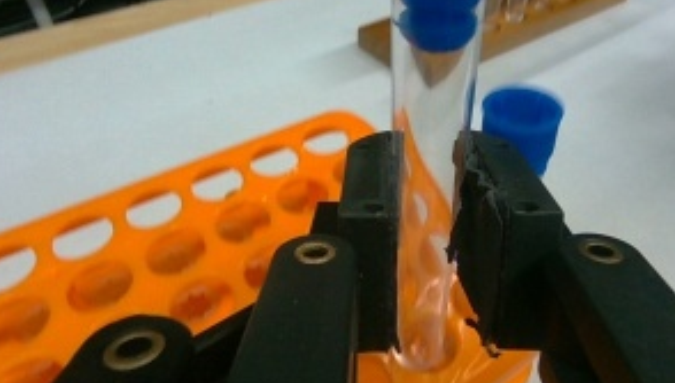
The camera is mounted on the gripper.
The orange rack near (122, 262) is at a depth of 15.9 cm.
Point (212, 17) appears at a camera distance of 38.4 cm.
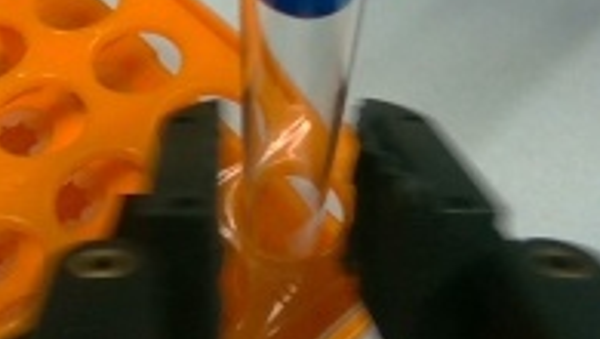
Point (361, 44) is at a depth of 20.6 cm.
Point (223, 78) appears at a camera distance of 12.9 cm.
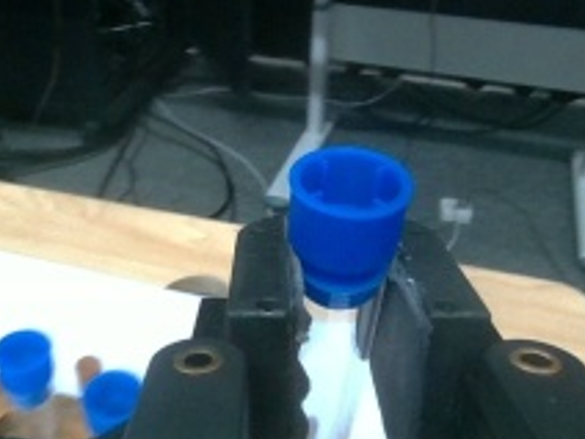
The blue cap near (349, 238) is at a depth of 6.6 cm.
Point (365, 142) appears at a camera distance of 178.8 cm.
